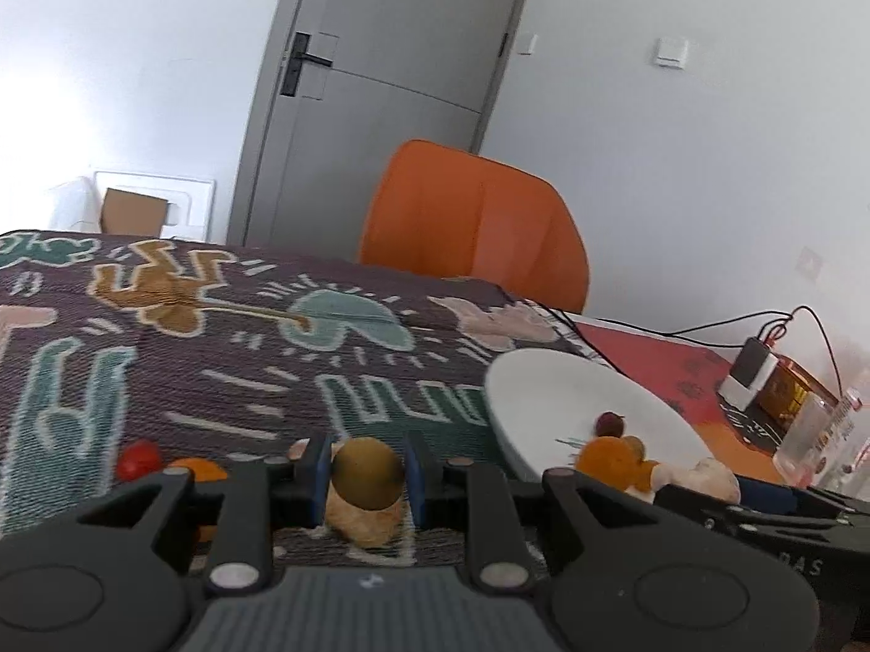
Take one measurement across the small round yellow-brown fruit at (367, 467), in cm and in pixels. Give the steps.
Physical size ≈ 2.2 cm
Opposite edges: (367, 437), (367, 510)
Size in the image = 510 − 437 = 73 px
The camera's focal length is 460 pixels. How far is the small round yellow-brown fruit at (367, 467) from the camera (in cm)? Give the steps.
Depth = focal length × physical size ÷ size in the image = 460 × 2.2 ÷ 73 = 13.9 cm
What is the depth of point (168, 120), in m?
1.349
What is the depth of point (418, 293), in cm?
49.2
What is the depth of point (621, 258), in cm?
102.4
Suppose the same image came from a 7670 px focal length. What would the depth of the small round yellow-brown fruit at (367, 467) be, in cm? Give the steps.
Depth = focal length × physical size ÷ size in the image = 7670 × 2.2 ÷ 73 = 231.2 cm
